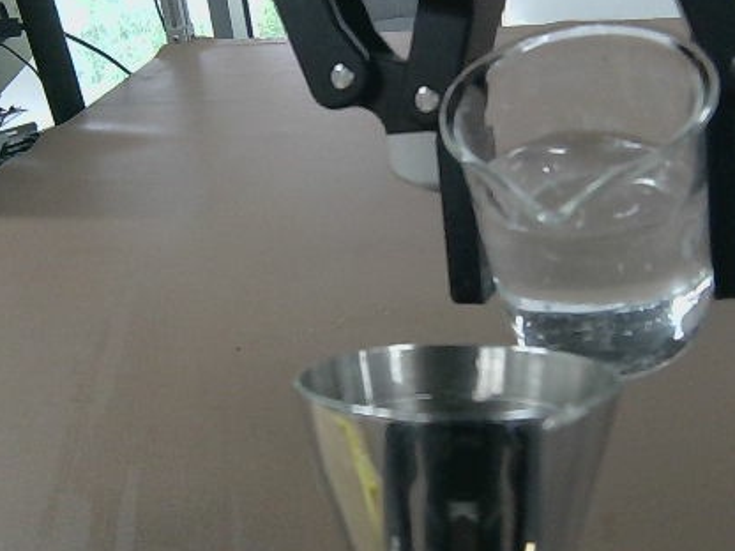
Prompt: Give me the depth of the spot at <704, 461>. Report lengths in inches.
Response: 15.7 in

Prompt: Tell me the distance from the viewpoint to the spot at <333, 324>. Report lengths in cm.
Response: 53.4 cm

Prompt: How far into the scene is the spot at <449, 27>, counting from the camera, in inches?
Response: 6.3 in

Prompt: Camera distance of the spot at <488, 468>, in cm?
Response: 10.0 cm

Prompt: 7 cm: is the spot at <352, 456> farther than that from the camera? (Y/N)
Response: Y

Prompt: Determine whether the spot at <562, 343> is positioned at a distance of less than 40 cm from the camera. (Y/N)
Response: Y

